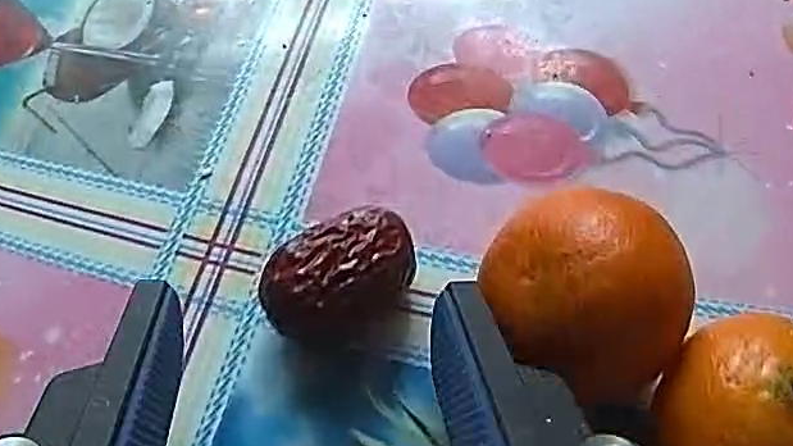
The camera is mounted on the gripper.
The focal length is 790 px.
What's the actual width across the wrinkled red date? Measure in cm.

I'd put it at 1.8 centimeters.

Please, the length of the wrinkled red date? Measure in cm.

I'd put the wrinkled red date at 2.8 centimeters.

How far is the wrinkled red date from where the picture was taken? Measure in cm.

12.8 centimeters.

